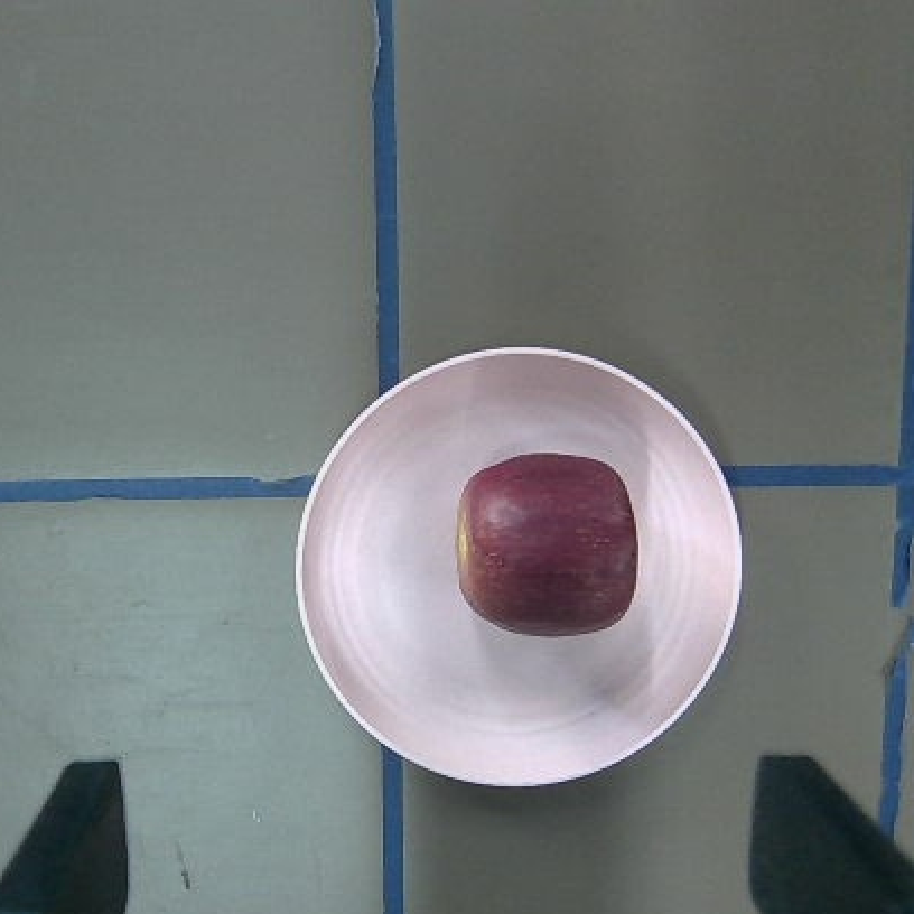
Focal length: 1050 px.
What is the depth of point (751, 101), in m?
0.463
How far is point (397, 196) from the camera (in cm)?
47.1
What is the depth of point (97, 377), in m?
0.484
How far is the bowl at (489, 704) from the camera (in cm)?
46.6
